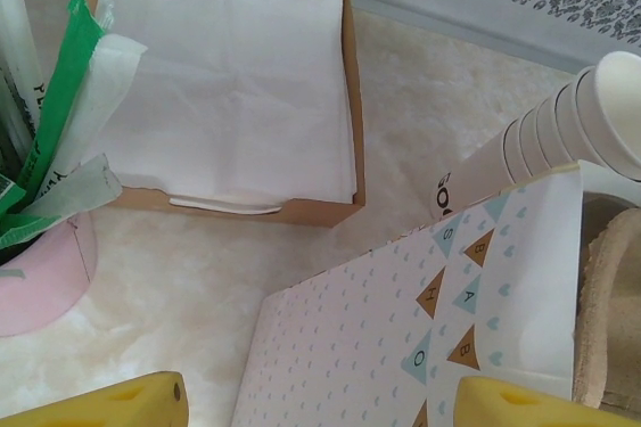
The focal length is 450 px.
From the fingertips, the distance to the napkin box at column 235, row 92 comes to 11.4 inches.
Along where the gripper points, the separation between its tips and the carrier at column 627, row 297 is 2.5 inches.
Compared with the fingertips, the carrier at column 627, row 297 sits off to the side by 4.3 inches right.
